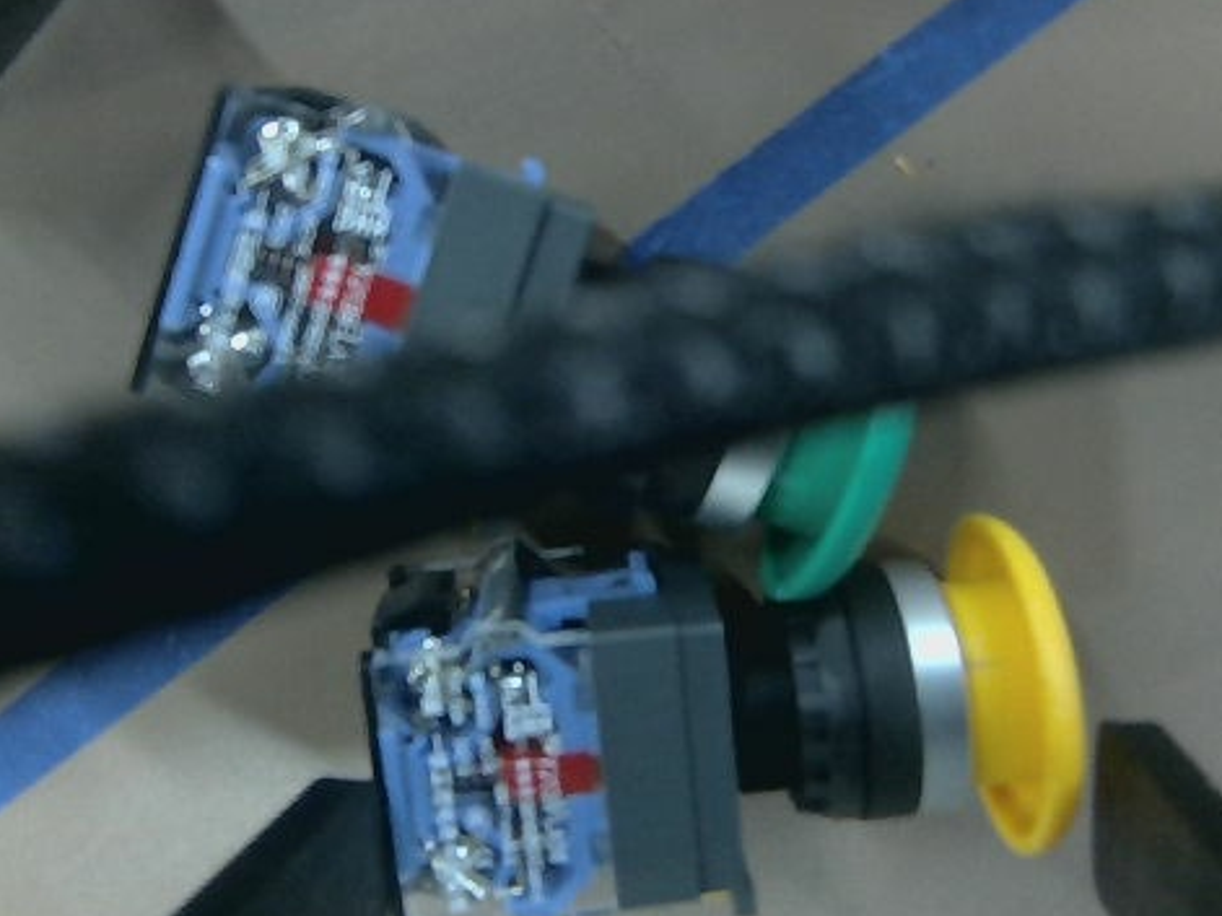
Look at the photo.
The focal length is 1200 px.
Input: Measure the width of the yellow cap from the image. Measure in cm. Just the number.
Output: 1.2
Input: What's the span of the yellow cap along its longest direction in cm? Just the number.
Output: 3.7
